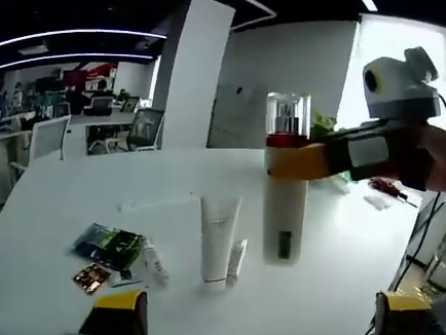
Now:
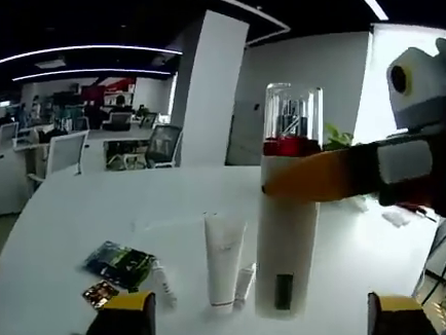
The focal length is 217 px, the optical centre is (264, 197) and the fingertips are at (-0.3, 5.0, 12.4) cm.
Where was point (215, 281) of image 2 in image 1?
[209, 255]
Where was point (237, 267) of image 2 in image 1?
[231, 242]
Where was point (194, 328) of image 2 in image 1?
[188, 304]
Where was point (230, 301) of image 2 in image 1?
[223, 277]
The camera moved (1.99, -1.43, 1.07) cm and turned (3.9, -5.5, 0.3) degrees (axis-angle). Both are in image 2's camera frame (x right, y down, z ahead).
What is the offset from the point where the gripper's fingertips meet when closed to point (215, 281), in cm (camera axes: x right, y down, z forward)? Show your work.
Match in image 1: (209, 255)
Lens distortion: too large to triangulate
Depth by eye ≈ 30.1 cm
Right of the camera ≈ -7.3 cm
Down from the camera ≈ 12.4 cm
Offset = (right, down, depth) - fingertips = (-7.3, 12.4, 30.1) - (-0.3, 5.0, 12.4) = (-7.0, 7.4, 17.7) cm
Between the fingers? no
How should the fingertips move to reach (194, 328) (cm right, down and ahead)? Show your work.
Match in image 1: (188, 304)
Lens distortion: too large to triangulate
Depth by eye ≈ 29.2 cm
Right of the camera ≈ -11.3 cm
Down from the camera ≈ 21.2 cm
Offset = (right, down, depth) - fingertips = (-11.3, 21.2, 29.2) - (-0.3, 5.0, 12.4) = (-11.0, 16.2, 16.8) cm
Between the fingers? no
